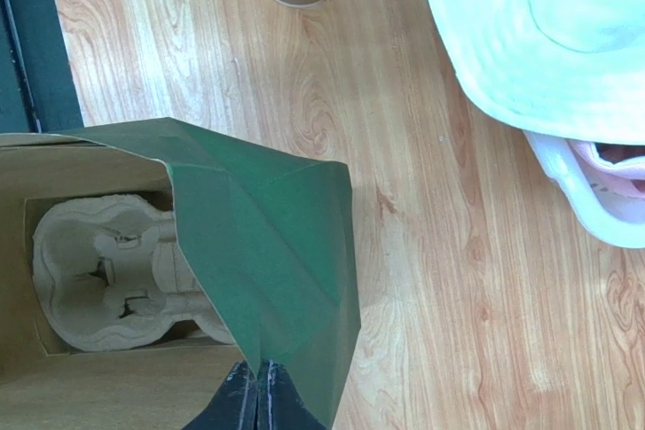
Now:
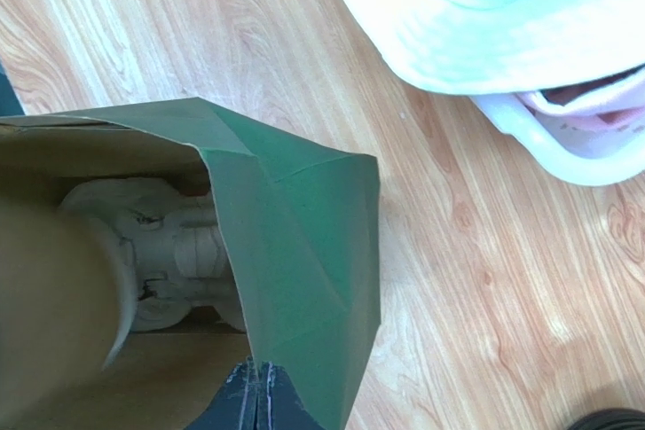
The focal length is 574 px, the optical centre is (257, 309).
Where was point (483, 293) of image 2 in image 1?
[477, 328]
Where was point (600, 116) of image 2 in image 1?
[635, 182]
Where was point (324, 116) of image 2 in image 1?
[366, 122]
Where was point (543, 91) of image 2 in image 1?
[597, 145]
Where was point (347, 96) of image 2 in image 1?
[393, 106]
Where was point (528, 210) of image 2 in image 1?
[537, 258]
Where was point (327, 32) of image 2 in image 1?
[388, 39]
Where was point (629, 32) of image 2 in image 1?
out of view
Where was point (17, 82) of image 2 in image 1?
[64, 7]
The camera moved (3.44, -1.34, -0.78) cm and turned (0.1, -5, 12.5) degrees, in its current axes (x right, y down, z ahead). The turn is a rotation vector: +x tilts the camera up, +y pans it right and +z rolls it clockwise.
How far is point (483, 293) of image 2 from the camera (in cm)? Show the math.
In image 1: (477, 328)
Lens distortion: small
With the camera's turn undone = (477, 328) rotated by (-0.1, 5, -12.5) degrees = (535, 274)
Shift in x = 535 - 483 = 52 px
Pixels from centre = 535 - 257 = 278 px
Depth = (focal length * move right - pixels from centre * move ahead) / shift = (574 * 3.44 - 278 * (-0.78)) / 52 = (1974.56 - (-216.84)) / 52 = 2191.4 / 52 = 42.1 cm
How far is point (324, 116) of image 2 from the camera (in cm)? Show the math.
In image 1: (366, 122)
Lens distortion: small
With the camera's turn undone = (366, 122) rotated by (-0.1, 5, -12.5) degrees = (374, 95)
Shift in x = 374 - 324 = 50 px
Pixels from centre = 374 - 257 = 117 px
Depth = (focal length * move right - pixels from centre * move ahead) / shift = (574 * 3.44 - 117 * (-0.78)) / 50 = (1974.56 - (-91.26)) / 50 = 2065.82 / 50 = 41.3 cm
